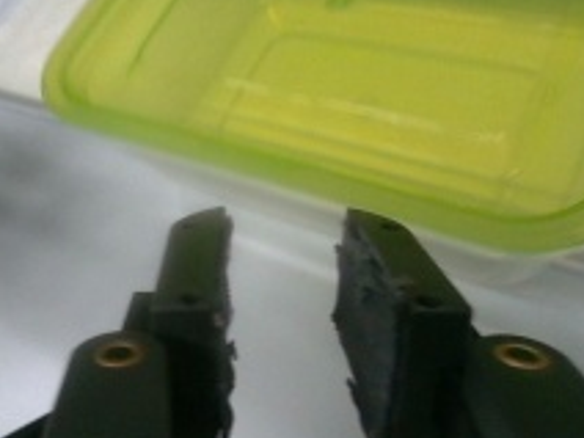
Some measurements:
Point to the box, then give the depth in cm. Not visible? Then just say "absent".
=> (x=411, y=56), 19.9cm
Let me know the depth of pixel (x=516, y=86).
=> 18.4cm
